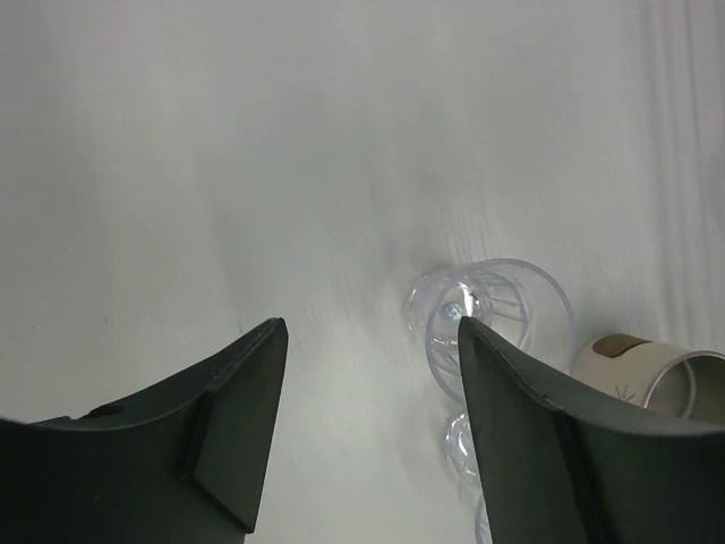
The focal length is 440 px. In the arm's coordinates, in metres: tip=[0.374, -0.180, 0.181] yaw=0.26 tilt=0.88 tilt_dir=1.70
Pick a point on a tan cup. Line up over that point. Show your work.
Tan cup: at (677, 384)
Where the gripper would land: (338, 299)
Error right in the image ≈ 0.234 m
Error up in the image ≈ -0.062 m
Image right, in the arm's axes = (cos(yaw), sin(yaw)) = (cos(0.26), sin(0.26)) = (0.966, 0.257)
Image up, in the arm's axes = (-sin(yaw), cos(yaw)) = (-0.257, 0.966)
Move = error right · image right + error up · image up = 0.234 · (0.966, 0.257) + (-0.062) · (-0.257, 0.966) = (0.242, 0.000) m
New position = tip + move = (0.374, -0.180) + (0.242, 0.000) = (0.616, -0.180) m
Distance to move = √(0.242² + 0.000²) = 0.242 m
Lined up already (within 0.02 m)? 0.242 ≥ 0.02, so no
